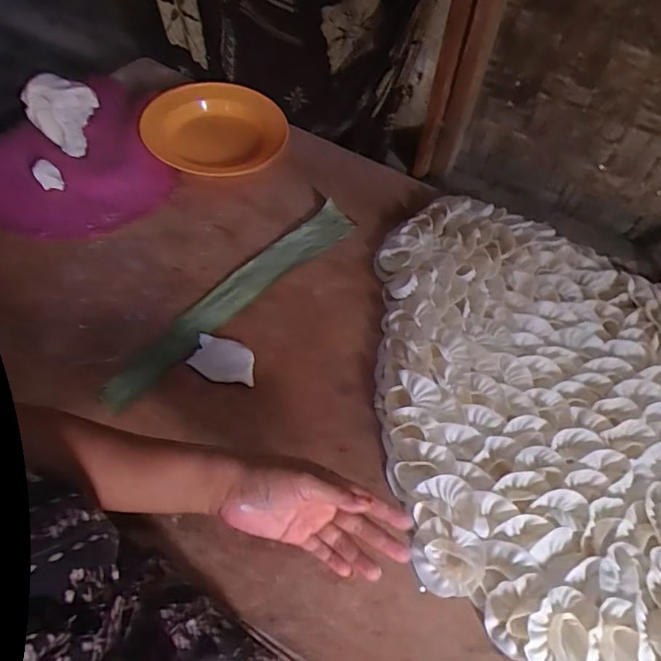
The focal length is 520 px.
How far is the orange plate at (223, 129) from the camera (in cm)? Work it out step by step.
Opposite edges: (138, 129), (289, 129)
True size: about 23.8 cm
Size in pixels = 289 - 138 = 151 px
Depth = focal length * true size / size in pixels = 520 * 23.8 / 151 = 82.0 cm
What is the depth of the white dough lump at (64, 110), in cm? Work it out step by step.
Opposite edges: (21, 94), (93, 115)
True size: about 11.2 cm
Size in pixels = sqrt((93 - 21)^2 + (115 - 94)^2) = 75 px
Depth = focal length * true size / size in pixels = 520 * 11.2 / 75 = 77.7 cm
